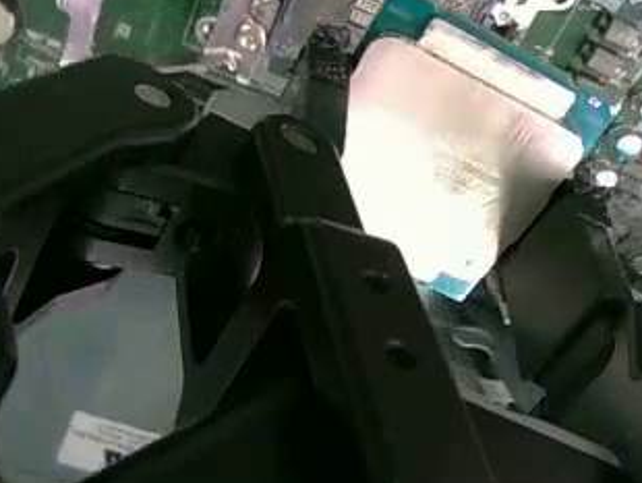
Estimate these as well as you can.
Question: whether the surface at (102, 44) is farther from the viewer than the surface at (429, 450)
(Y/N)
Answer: Y

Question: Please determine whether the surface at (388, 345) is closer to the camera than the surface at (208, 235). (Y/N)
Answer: Y

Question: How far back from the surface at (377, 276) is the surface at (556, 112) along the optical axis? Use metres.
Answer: approximately 0.052 metres

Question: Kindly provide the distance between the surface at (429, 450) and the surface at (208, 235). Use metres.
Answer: approximately 0.050 metres

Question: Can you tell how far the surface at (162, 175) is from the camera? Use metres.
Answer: approximately 0.101 metres

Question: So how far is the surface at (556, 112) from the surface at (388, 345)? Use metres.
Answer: approximately 0.077 metres

